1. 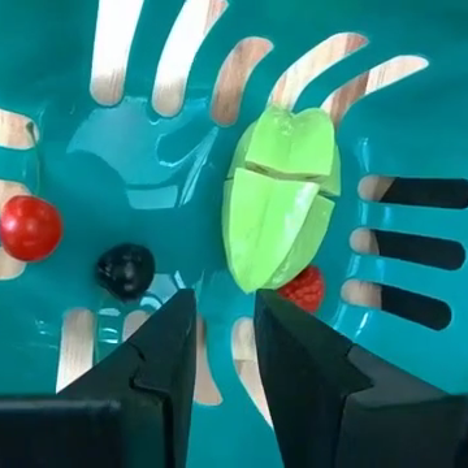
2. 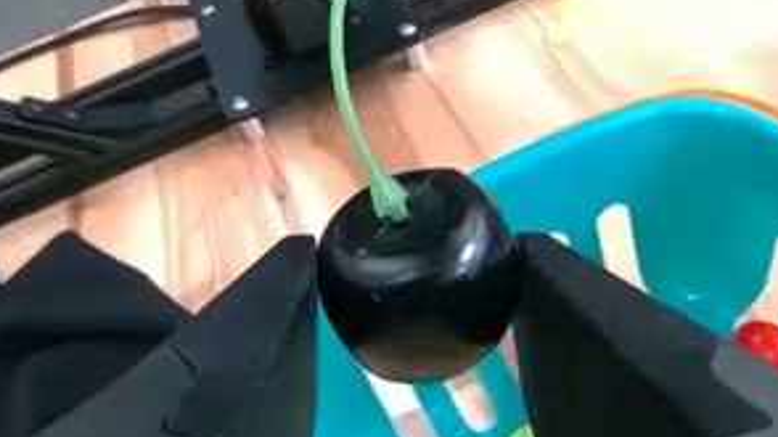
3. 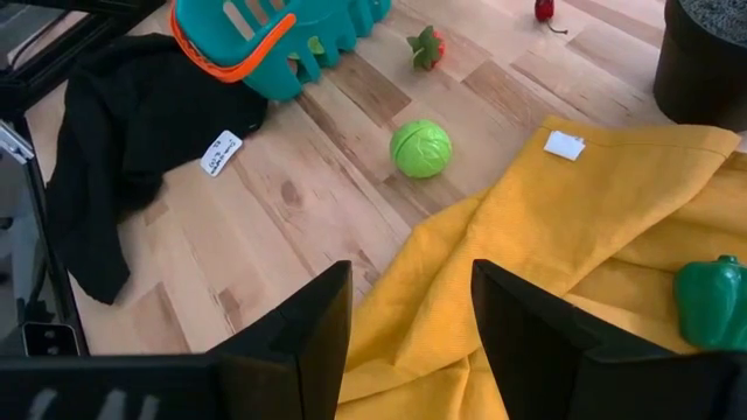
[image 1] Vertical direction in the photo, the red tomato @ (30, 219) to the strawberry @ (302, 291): down.
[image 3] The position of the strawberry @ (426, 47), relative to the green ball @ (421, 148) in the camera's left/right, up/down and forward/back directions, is 10 millimeters right, 107 millimeters up and 55 millimeters forward.
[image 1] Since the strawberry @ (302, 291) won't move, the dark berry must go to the right in the image to meet it.
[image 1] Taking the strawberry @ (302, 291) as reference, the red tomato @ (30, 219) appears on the left side in the photo.
